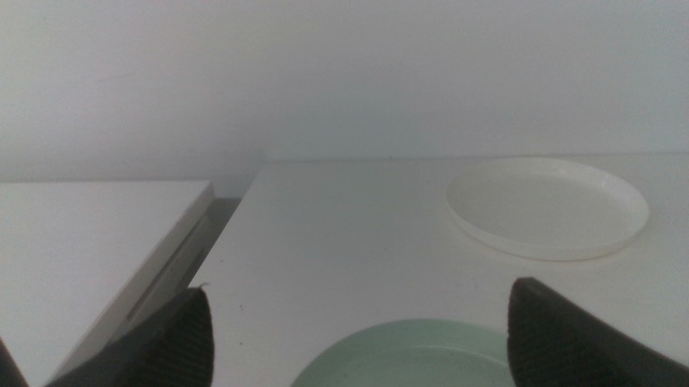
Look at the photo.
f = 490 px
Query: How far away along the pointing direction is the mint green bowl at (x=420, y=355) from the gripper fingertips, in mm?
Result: 173 millimetres along the approach axis.
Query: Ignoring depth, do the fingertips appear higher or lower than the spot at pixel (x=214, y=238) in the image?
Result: The fingertips are lower in the image.
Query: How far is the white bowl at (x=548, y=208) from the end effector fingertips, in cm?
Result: Looks like 43.4 centimetres.
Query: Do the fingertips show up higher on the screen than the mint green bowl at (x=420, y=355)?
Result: Yes.
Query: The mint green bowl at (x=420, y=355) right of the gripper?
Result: yes
